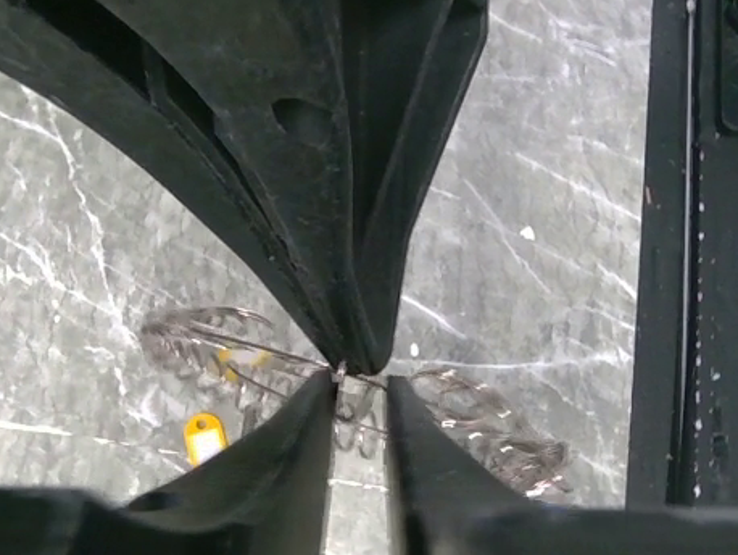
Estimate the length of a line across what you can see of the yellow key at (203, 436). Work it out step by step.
Real span: about 2.4 cm
Edge pixels: (185, 445), (223, 427)
Span in the image = sqrt((223 - 185)^2 + (445 - 427)^2) = 42 px
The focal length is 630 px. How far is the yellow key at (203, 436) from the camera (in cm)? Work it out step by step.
Distance from the camera = focal length * real span / span in the image = 630 * 2.4 / 42 = 36.0 cm
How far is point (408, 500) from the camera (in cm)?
7.8
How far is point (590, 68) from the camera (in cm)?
44.2
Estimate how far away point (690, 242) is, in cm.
40.9
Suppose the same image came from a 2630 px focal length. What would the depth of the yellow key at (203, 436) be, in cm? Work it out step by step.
Distance from the camera = focal length * real span / span in the image = 2630 * 2.4 / 42 = 150.3 cm
